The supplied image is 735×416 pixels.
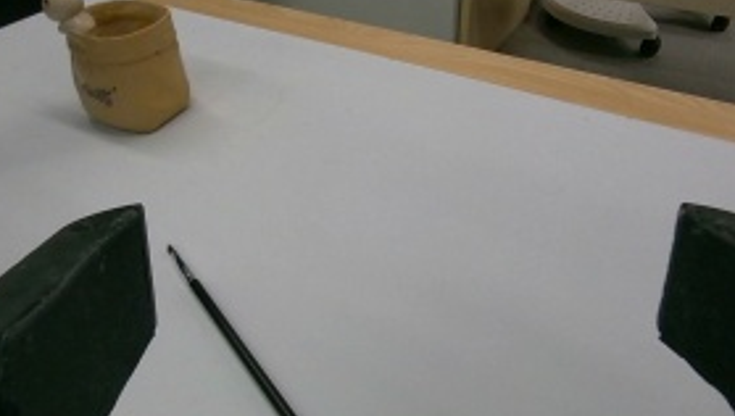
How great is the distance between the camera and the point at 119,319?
78mm

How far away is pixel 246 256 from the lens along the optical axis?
1.055 ft

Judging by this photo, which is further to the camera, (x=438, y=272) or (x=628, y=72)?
(x=628, y=72)

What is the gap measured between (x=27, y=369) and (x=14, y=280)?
13 mm

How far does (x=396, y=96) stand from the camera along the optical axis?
0.454 meters

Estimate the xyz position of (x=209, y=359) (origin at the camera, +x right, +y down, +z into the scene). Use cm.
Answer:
(-7.5, 7.1, 27.1)

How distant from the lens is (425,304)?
11.51 inches

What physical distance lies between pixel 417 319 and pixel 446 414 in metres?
0.051

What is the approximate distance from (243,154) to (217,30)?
0.228 m

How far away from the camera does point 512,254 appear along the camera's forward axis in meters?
0.318

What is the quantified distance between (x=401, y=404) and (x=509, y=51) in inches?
70.43

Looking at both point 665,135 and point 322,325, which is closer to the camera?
point 322,325

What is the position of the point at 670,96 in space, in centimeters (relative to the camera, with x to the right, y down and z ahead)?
(25.3, -9.4, 48.0)

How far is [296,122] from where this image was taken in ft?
1.407

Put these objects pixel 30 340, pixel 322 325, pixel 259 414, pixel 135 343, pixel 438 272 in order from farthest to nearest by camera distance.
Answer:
pixel 438 272 → pixel 322 325 → pixel 259 414 → pixel 135 343 → pixel 30 340

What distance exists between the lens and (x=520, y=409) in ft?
0.811

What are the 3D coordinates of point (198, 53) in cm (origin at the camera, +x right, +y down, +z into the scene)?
(-15.7, -14.3, 52.5)

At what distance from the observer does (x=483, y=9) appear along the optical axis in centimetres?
164.7

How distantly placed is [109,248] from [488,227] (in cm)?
27.8

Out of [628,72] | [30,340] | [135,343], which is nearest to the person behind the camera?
[30,340]

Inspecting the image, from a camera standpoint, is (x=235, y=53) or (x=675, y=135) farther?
(x=235, y=53)

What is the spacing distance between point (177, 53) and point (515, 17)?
174.1 centimetres

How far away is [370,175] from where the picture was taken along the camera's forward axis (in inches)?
14.84
